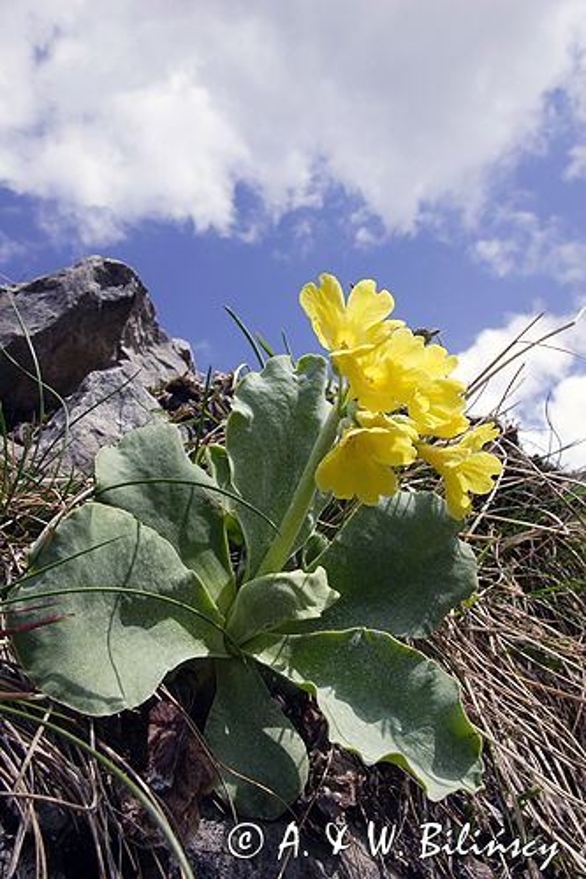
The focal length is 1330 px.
Okay, the plant stalk versus the point at (474, 623): which one's closer to the camera? Answer: The plant stalk is closest.
What distance separates the primula auricula plant at pixel (285, 559) from the green leaf at pixel (382, 704) (cm)? No need to be exact. Answer: Just about 4 cm.
Report the point-to-point distance between the yellow flower cluster at pixel (395, 401) and the point at (435, 737). Give it in cm. No need to be exact. Answer: 8 cm or so.
Estimate how far from the lens the primula auricula plant is. Give it in cm. No need to be exact. Answer: Roughly 34 cm from the viewpoint.
Give the depth of the green leaf at pixel (382, 704) relative to the camera. Give it in cm. No need to be exact. Answer: Estimated at 33 cm.
distance from camera to the yellow flower cluster (cm)? No need to be exact. Answer: Somewhere near 31 cm.
